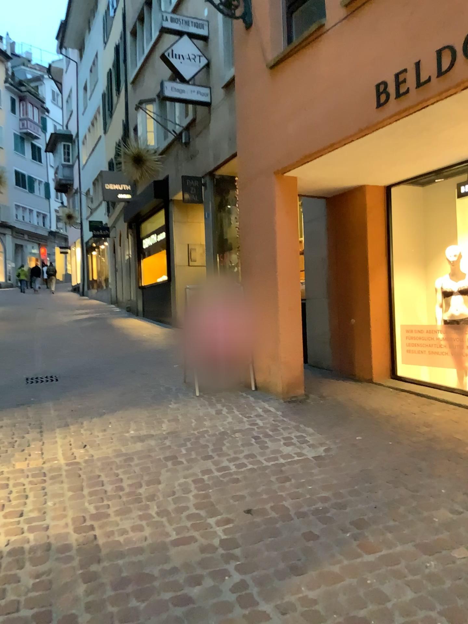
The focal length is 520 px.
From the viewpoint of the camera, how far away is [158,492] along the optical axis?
296cm

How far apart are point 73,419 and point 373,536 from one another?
2.80 m

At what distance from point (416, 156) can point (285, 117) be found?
4.23 feet

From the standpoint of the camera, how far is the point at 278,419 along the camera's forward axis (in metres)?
4.32

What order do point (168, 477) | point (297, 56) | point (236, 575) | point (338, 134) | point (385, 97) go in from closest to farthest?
point (236, 575) → point (168, 477) → point (385, 97) → point (338, 134) → point (297, 56)

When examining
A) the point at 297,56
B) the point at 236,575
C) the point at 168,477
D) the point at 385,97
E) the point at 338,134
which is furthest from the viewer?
the point at 297,56

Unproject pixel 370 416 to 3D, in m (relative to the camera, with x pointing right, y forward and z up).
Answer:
(1.14, 4.28, -0.92)

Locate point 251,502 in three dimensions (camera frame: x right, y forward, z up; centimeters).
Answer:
(10, 282, -107)

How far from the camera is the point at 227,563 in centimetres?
225

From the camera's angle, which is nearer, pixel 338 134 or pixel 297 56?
pixel 338 134

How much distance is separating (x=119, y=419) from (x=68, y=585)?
2.30m

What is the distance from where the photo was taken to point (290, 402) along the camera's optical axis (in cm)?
486

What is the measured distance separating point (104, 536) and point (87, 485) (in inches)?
24.8

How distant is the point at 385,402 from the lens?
4.68 metres

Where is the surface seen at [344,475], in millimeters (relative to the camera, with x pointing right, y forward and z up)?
(675, 3152, -1036)

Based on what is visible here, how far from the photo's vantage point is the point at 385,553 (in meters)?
2.32

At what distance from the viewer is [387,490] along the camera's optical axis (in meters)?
2.95

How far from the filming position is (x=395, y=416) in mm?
4250

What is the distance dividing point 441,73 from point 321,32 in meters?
1.43

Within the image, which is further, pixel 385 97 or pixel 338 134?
pixel 338 134

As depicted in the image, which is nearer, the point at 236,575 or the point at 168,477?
the point at 236,575

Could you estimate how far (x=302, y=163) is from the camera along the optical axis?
4.65 m

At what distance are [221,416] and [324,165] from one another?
7.92 feet
